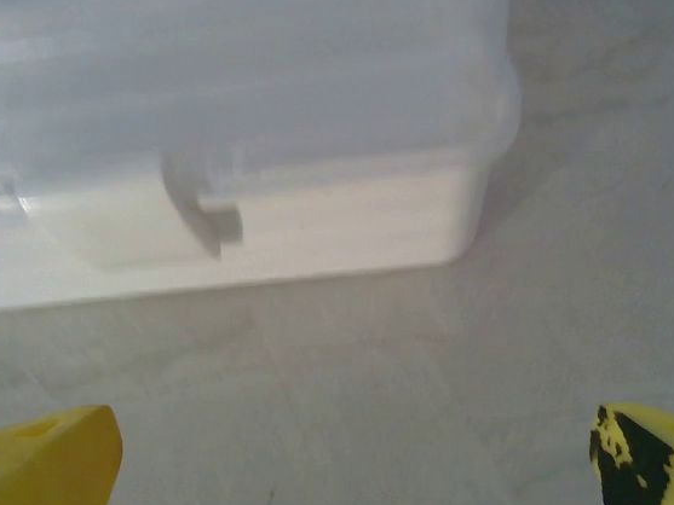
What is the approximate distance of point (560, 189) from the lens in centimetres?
22.0

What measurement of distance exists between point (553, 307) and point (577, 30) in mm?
199

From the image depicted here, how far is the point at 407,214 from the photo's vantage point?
0.552ft

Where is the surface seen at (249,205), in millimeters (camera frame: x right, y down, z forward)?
(-29, -15, 158)

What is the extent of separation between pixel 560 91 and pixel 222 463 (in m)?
0.250

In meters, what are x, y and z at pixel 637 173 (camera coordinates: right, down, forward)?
(0.142, -0.037, 0.220)

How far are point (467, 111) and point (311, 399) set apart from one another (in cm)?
11.7

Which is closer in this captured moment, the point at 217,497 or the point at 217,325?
the point at 217,497

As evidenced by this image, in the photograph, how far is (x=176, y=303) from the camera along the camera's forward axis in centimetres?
21.5

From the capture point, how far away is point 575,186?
220mm

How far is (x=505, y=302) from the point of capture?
0.629 feet

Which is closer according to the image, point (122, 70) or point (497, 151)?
point (497, 151)

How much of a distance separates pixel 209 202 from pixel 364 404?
9.2 centimetres

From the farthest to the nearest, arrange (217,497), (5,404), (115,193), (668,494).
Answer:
(5,404) > (217,497) > (115,193) > (668,494)

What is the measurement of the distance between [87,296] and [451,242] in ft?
0.541

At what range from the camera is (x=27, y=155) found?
0.504 feet

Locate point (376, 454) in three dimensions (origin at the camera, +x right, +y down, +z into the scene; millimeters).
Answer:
(14, 71, 165)

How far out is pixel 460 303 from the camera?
0.637 feet

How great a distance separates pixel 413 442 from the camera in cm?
16.6

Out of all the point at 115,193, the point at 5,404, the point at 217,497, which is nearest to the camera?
the point at 115,193

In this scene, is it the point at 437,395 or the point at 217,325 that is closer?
the point at 437,395

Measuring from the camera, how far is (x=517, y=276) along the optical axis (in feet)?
0.648

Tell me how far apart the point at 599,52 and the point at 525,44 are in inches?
1.66
